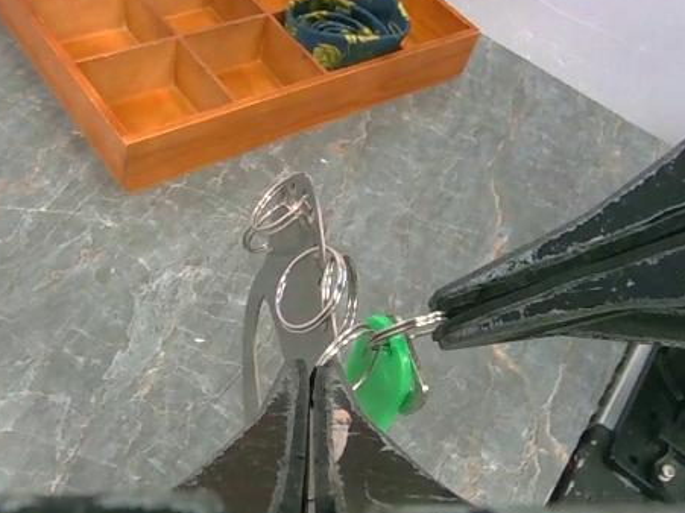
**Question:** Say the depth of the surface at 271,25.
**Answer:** About 541 mm.

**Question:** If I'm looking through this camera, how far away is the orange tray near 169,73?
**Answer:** About 520 mm.

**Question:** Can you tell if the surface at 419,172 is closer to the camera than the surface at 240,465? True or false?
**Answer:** False.

